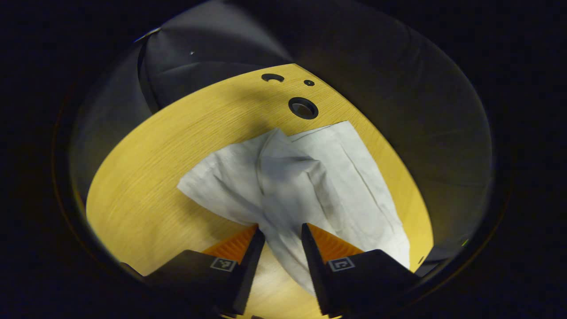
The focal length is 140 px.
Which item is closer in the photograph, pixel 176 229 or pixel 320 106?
pixel 176 229

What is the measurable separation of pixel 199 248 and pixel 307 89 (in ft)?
1.163

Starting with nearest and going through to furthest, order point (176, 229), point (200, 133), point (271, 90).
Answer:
point (176, 229)
point (200, 133)
point (271, 90)

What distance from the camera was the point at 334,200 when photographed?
6.65 inches

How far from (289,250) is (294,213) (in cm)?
5.1

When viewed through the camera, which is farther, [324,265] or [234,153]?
[234,153]

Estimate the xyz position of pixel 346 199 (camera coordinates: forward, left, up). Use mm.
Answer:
(186, -93, -63)

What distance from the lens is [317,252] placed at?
8.0 cm

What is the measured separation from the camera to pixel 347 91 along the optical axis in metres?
0.265

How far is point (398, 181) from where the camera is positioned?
0.818 ft

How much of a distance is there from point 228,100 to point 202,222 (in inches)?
8.13

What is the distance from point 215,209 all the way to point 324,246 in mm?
120

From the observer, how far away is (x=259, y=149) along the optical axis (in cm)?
17.9

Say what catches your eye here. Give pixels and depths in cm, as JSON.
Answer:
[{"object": "yellow wooden table", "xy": [168, 141], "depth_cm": 15.0}]

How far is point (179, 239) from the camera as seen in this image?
0.110 m

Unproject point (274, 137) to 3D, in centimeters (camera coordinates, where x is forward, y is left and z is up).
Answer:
(18.8, 1.2, 3.8)

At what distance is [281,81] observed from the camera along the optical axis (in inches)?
9.77

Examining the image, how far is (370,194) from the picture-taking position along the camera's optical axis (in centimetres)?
20.2
